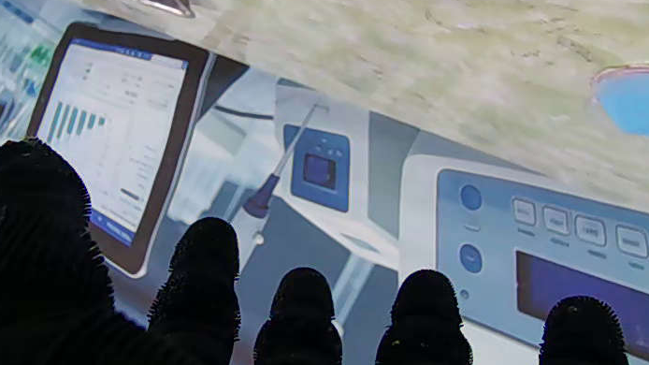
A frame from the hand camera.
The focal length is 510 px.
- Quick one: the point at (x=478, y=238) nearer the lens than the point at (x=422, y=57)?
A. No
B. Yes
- A.
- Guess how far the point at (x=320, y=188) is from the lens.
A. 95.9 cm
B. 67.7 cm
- B.
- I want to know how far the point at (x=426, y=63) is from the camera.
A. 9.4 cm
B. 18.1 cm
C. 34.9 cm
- C.
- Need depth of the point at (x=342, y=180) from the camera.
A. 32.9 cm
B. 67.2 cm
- B.
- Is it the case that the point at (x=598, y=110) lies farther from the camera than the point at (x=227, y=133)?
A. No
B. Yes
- A.
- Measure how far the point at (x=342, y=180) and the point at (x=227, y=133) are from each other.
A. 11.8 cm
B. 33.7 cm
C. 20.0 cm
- C.
